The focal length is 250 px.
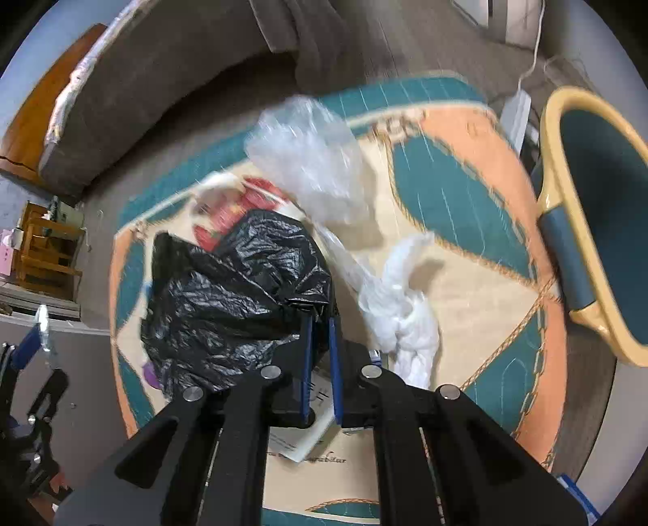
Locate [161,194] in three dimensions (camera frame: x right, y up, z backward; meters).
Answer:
(-0.201, 0.089, -0.260)

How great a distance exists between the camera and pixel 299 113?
155mm

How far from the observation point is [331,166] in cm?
15.2

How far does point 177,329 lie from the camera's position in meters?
0.127

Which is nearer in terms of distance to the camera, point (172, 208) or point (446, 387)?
point (446, 387)

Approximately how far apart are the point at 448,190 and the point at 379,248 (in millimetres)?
65

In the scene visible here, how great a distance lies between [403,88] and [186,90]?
717mm

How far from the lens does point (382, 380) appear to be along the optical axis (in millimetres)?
72

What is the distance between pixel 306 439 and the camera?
13.7cm

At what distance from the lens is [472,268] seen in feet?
0.446

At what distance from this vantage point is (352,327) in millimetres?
157

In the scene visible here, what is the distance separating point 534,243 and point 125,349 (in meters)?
0.445

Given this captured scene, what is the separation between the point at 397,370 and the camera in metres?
0.132

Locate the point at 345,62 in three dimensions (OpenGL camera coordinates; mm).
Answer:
(70, 578, -535)

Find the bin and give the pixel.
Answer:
(599,210)

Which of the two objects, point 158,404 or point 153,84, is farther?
point 153,84

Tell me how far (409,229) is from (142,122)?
101.2cm

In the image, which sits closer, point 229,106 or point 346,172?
point 346,172
